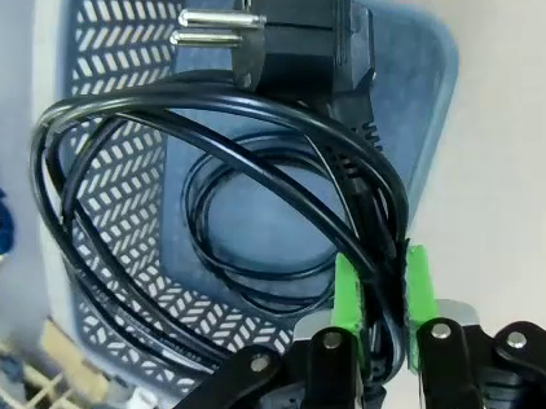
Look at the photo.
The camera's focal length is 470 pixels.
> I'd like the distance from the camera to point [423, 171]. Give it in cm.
Its depth is about 20.7 cm.
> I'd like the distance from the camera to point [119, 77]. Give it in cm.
Its depth is about 31.3 cm.
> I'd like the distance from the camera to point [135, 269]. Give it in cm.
Its depth is about 41.7 cm.
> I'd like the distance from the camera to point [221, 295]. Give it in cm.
Its depth is about 44.0 cm.
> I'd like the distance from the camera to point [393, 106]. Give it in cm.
Its depth is about 31.3 cm.
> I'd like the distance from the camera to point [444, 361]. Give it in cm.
Its depth is about 9.4 cm.
